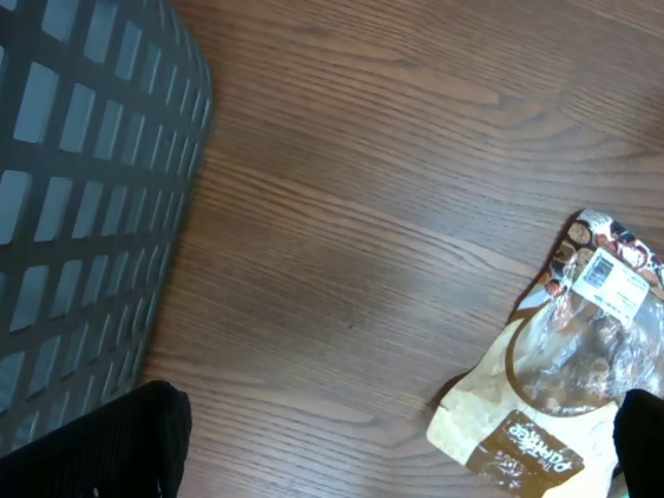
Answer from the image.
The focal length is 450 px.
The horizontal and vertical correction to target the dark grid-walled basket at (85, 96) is one hundred twenty-six millimetres to the left and forty-nine millimetres up.
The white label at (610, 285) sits three hundred two millimetres from the gripper's fingertips.
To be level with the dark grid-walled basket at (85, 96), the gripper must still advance one hundred eighteen millimetres.
